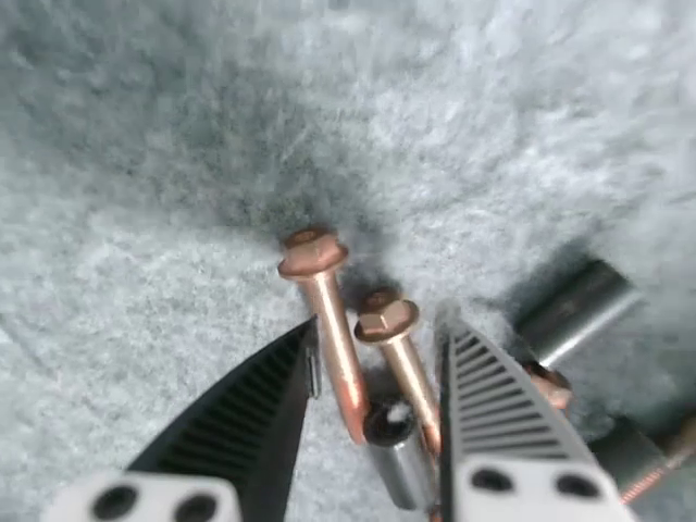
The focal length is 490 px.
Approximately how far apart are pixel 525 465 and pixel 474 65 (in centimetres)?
9.9

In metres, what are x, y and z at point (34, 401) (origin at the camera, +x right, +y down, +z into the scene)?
(-0.101, 0.045, 0.158)

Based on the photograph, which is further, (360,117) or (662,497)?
(662,497)

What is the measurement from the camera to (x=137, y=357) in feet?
0.51

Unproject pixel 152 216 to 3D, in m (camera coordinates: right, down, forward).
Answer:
(-0.056, -0.013, 0.140)

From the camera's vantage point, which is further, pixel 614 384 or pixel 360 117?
pixel 614 384

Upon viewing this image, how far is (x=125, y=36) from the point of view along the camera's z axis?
0.12 m

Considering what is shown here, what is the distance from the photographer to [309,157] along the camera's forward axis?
13.5 cm

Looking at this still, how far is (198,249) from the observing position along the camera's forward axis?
0.14 meters

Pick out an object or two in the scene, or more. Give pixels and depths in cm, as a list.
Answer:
- short dark sleeve (397, 463): 15.1 cm

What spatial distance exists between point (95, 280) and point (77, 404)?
0.04 m

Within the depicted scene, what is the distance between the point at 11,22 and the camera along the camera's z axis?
0.12 metres

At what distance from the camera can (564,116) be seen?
0.13 metres

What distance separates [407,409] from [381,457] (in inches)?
0.65

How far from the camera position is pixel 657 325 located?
15.4 cm

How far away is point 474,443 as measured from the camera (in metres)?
0.08

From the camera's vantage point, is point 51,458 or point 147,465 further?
point 51,458

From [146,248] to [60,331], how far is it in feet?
0.13
